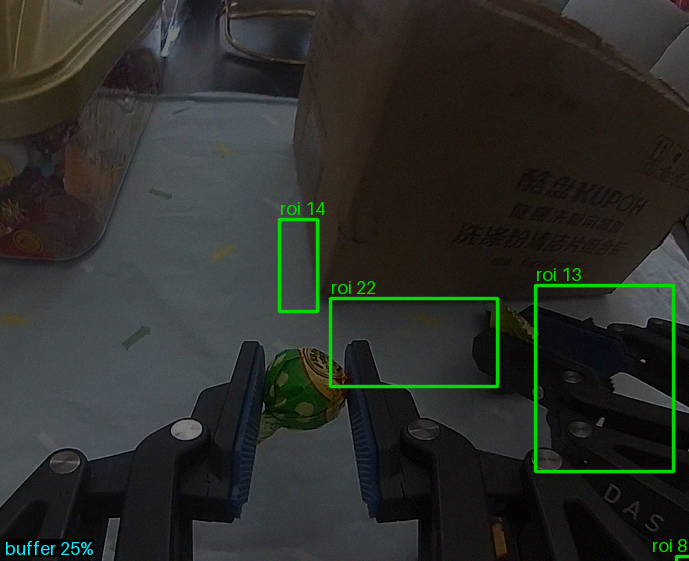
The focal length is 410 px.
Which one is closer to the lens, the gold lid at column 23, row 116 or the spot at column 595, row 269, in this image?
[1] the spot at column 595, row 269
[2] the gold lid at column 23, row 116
2
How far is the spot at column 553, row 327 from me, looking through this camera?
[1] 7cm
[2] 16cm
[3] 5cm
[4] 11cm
2
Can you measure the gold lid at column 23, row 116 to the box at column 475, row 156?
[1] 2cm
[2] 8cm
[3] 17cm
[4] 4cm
3
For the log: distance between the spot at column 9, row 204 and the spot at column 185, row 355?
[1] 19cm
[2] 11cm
2
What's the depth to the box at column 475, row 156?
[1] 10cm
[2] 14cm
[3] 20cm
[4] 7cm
2
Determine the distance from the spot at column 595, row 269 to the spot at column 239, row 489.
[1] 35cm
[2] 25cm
2
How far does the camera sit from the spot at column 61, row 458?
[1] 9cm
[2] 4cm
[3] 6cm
3
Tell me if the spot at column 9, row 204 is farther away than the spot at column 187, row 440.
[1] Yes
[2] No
1
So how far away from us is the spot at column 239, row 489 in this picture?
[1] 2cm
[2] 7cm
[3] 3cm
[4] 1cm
2
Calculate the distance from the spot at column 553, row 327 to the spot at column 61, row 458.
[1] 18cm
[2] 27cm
1
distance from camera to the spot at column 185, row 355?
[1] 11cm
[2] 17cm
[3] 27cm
2
